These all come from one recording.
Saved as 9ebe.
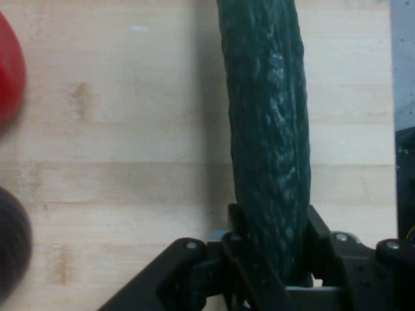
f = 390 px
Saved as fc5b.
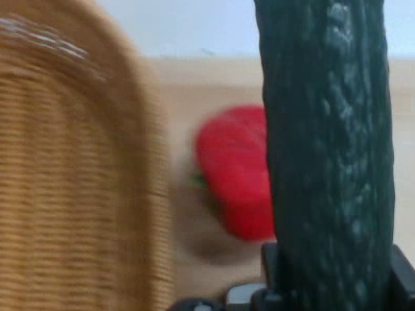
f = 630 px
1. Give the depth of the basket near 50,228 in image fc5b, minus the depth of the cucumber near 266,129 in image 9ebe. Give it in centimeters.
25.5 centimeters
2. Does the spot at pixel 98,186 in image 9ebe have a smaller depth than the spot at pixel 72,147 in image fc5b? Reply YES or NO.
YES
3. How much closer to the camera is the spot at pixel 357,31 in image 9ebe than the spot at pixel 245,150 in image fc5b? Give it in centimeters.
10.4 centimeters
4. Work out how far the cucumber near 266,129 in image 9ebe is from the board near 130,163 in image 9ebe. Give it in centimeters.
around 10.9 centimeters
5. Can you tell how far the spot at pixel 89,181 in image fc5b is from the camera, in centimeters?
around 41.0 centimeters
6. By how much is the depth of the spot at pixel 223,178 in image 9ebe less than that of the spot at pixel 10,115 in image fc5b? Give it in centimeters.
19.6 centimeters
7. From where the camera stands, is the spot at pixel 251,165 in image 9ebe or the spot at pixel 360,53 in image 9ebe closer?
the spot at pixel 251,165 in image 9ebe
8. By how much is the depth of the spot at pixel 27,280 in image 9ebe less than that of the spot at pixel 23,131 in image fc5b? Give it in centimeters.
19.8 centimeters
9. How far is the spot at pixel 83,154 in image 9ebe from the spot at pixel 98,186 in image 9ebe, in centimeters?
around 2.1 centimeters
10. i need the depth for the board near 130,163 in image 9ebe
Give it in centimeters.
around 23.3 centimeters
